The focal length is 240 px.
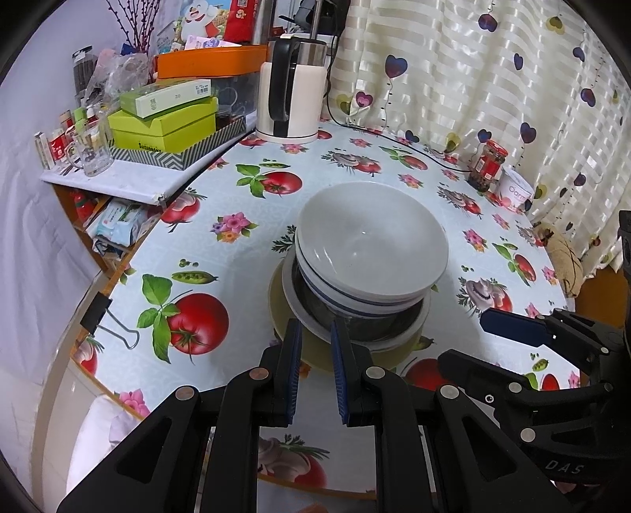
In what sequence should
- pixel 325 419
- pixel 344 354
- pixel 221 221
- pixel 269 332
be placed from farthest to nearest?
pixel 221 221, pixel 269 332, pixel 325 419, pixel 344 354

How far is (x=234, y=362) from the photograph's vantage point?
197mm

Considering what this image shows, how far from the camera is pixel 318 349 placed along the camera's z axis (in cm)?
18.1

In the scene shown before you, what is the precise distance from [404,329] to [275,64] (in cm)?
41.5

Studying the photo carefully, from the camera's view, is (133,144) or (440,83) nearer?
(133,144)

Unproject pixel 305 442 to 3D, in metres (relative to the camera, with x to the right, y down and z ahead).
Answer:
(-0.007, 0.146, 0.162)

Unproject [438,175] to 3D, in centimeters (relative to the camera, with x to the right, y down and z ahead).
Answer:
(29.6, -21.2, 49.4)

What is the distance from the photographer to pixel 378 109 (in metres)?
0.541

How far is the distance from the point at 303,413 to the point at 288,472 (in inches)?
2.23

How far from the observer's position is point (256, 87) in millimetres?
540

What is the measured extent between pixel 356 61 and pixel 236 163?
0.389 meters

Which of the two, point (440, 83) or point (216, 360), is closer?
point (216, 360)

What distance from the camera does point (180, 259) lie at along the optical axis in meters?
0.256

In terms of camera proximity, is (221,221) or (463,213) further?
(463,213)

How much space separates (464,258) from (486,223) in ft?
0.548

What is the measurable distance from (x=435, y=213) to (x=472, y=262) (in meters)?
0.112

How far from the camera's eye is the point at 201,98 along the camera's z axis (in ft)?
1.154

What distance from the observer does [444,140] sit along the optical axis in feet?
1.849

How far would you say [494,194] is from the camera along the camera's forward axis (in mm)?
513

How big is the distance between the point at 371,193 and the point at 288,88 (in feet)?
1.117

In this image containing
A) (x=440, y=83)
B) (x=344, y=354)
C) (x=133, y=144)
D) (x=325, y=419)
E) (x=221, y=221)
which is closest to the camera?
(x=344, y=354)

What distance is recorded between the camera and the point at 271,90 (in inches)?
12.81

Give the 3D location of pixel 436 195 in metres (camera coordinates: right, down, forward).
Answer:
(0.245, -0.140, 0.426)
